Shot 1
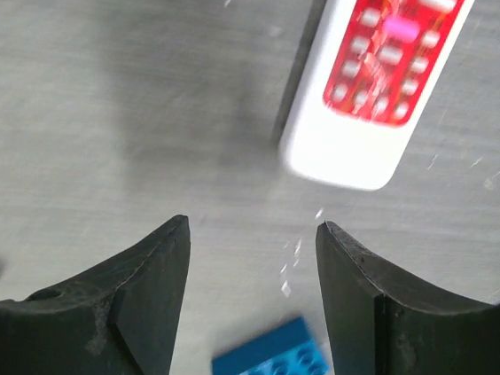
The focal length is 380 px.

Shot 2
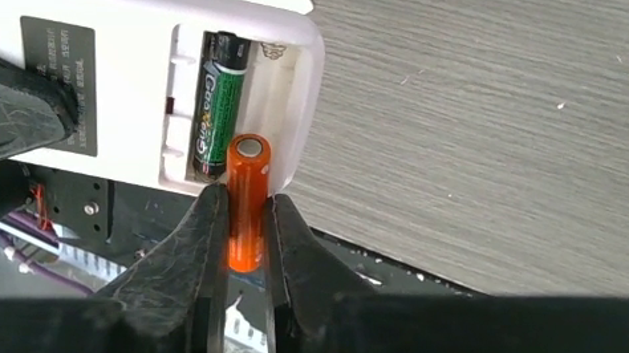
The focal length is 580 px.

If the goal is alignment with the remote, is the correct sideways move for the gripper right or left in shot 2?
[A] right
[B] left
[B] left
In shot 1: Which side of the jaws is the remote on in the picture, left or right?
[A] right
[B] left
[A] right
